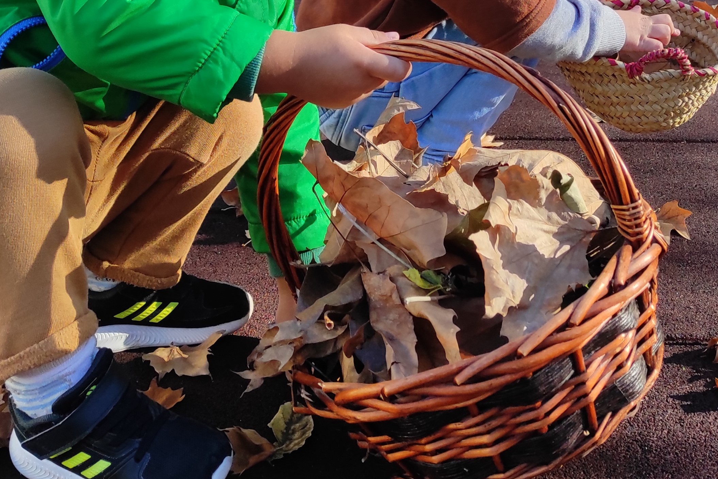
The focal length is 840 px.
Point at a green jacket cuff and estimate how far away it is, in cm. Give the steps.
Position in the image: (225, 66)
Edges: (192, 112), (259, 21)
Size in pixels = √((259 − 192)² + (112 − 21)²) = 113 px
Physical size ≈ 9.6 cm
Depth = focal length × physical size ÷ size in pixels = 840 × 9.6 ÷ 113 = 71.4 cm
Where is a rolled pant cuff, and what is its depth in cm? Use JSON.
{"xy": [44, 349], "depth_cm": 74.0}
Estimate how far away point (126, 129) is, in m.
0.859
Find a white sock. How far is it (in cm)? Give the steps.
Position in the image: (50, 380)
Edges: (14, 404), (97, 348)
Size in pixels = √((97 − 14)² + (404 − 348)²) = 100 px
Physical size ≈ 9.4 cm
Depth = focal length × physical size ÷ size in pixels = 840 × 9.4 ÷ 100 = 79.0 cm
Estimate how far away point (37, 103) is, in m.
0.757
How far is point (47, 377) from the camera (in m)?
0.775
